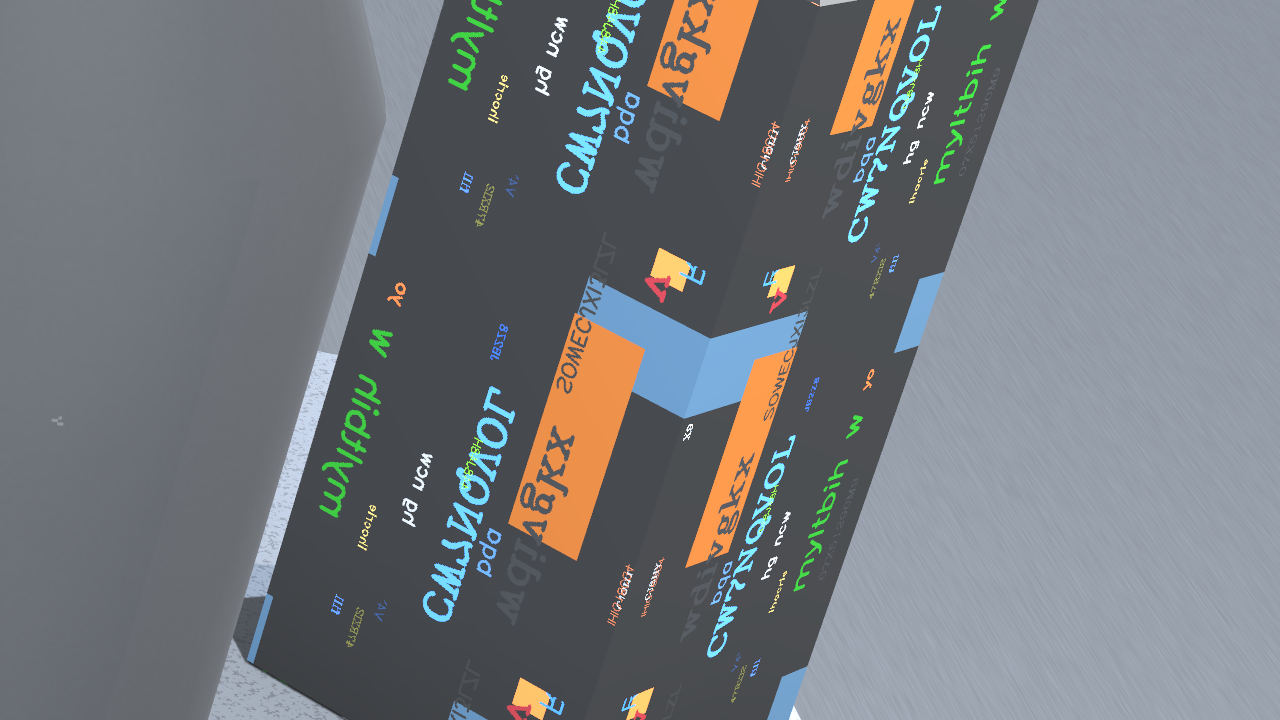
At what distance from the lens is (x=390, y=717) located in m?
0.87

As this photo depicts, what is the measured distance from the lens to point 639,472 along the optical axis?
82.9 cm

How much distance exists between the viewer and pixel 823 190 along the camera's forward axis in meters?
0.83

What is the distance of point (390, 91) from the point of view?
3950 mm

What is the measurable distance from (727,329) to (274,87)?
1.278 feet

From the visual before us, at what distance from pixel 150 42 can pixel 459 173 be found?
0.41m

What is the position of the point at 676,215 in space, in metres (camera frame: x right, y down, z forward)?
(0.007, -0.026, 0.817)

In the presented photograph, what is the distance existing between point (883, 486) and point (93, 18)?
3006 mm

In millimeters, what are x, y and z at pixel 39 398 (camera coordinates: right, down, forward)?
(-57, 4, 430)

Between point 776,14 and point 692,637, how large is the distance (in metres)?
0.14

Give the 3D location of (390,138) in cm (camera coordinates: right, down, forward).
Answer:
(-21.2, -18.9, 383.0)

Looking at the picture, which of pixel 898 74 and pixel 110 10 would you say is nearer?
pixel 110 10

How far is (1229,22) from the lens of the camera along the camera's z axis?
5109 millimetres

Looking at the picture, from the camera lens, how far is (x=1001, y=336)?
383.1cm

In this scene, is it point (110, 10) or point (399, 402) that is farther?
point (399, 402)

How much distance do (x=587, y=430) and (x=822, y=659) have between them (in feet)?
7.39

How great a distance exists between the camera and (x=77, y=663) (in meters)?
0.45

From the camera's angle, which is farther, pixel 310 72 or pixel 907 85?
pixel 907 85

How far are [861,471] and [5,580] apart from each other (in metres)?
0.48

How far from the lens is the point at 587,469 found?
2.740ft

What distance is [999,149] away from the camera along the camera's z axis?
14.284 ft
